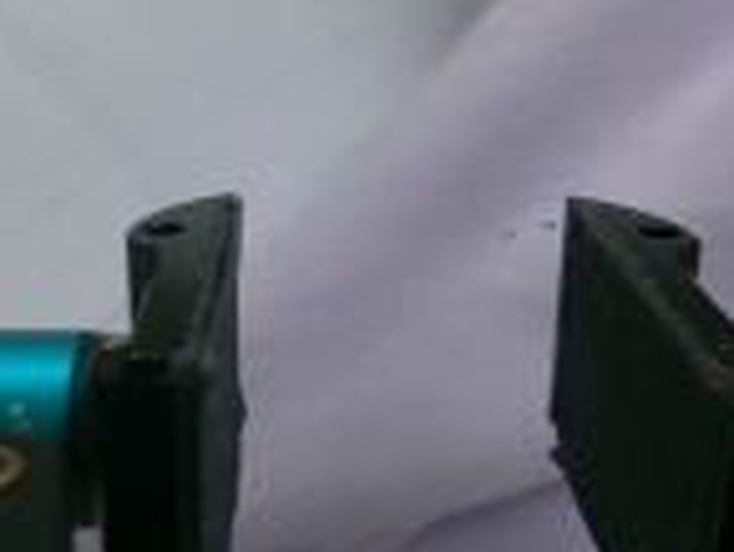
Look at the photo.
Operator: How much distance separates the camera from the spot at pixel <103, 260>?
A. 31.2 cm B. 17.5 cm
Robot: B. 17.5 cm
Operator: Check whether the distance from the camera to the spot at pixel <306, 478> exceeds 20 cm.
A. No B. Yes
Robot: A. No
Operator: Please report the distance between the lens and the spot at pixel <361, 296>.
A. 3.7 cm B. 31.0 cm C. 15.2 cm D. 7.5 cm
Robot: C. 15.2 cm
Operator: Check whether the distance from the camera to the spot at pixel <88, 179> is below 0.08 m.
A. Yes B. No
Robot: B. No
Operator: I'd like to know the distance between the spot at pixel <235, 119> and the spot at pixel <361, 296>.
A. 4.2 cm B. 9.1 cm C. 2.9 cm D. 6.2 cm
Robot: D. 6.2 cm
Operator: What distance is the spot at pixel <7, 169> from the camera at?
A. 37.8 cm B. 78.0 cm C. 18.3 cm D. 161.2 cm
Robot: C. 18.3 cm
